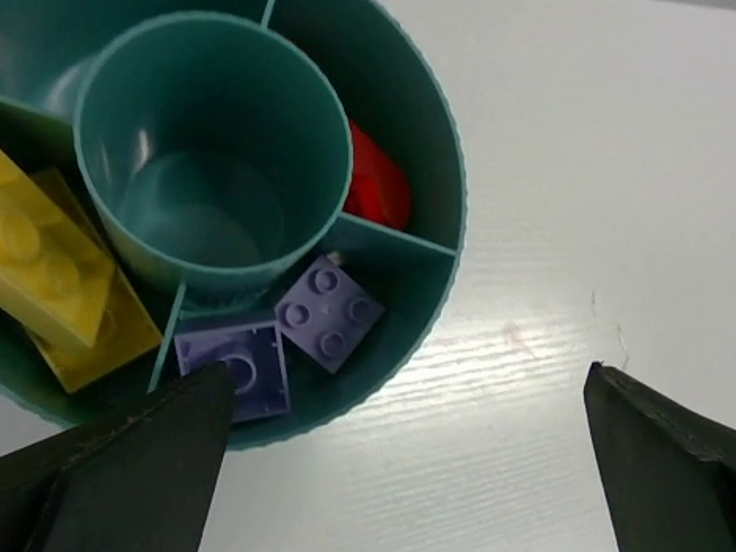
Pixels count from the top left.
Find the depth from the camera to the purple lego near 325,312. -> About 221 mm from the camera.
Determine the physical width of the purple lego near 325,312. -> Something like 31 mm.
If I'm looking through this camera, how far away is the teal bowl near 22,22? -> The depth is 175 mm.
